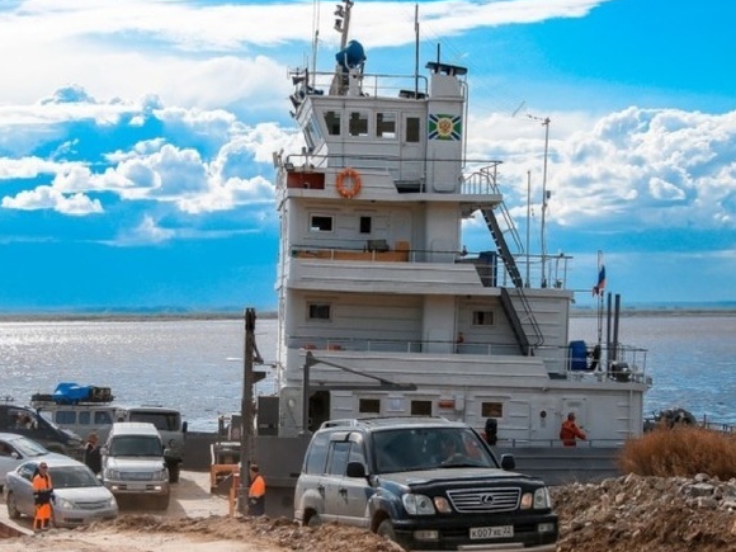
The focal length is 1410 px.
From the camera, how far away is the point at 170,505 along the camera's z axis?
3236 centimetres

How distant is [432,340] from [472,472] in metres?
20.4

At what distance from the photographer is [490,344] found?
1442 inches

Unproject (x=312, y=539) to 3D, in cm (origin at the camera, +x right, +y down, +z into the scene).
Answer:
(-60, 285, 1516)

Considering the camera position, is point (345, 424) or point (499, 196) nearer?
point (345, 424)

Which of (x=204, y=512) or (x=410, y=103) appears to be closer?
(x=204, y=512)

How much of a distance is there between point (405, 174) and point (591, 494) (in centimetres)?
1865

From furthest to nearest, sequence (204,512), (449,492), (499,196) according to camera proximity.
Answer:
(499,196), (204,512), (449,492)

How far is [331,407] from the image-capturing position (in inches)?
1343

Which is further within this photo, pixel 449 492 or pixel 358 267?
pixel 358 267

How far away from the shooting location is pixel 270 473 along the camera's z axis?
30646 millimetres

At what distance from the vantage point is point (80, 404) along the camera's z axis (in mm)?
44025

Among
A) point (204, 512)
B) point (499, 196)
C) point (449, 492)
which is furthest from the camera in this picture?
point (499, 196)

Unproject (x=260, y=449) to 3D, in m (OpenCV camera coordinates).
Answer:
(-2.37, 3.84, 31.01)

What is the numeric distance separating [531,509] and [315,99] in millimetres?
23449

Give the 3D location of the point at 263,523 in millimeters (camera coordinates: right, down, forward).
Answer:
(-1288, 3045, 17274)

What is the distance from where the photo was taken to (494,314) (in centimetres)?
3701

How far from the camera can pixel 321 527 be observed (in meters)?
15.7

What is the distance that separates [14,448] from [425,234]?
11730mm

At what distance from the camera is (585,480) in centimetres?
3113

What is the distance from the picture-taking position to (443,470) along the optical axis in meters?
15.5

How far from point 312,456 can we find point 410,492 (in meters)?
3.18

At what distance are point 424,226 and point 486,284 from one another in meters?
2.22
